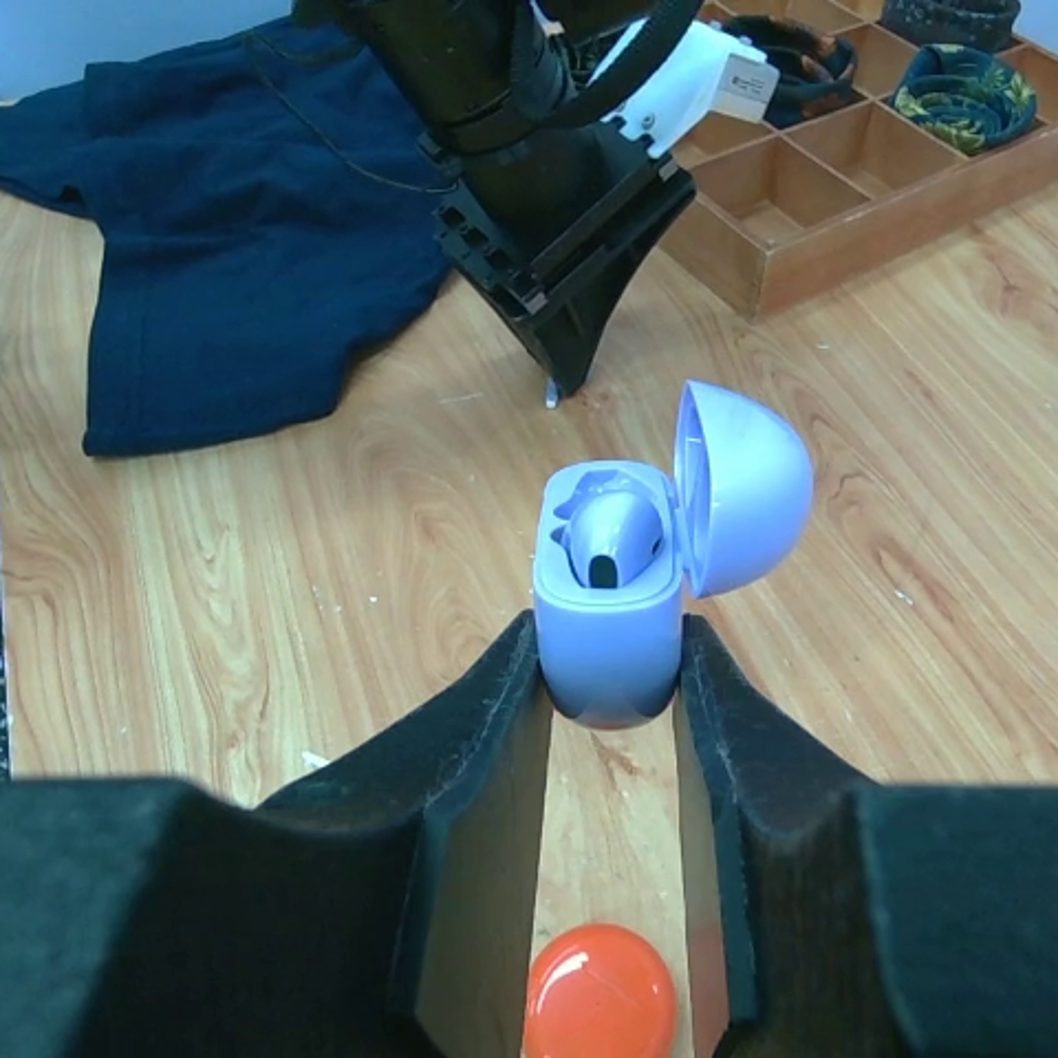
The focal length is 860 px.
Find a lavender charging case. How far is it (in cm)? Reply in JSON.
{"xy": [735, 501], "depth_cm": 10.9}
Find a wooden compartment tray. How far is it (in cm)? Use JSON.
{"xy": [814, 203], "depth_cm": 52.5}
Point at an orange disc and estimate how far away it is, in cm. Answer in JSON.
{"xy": [602, 1001], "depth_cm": 26.0}
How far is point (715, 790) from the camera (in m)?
0.076
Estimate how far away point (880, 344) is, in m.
0.485
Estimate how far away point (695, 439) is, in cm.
12.1
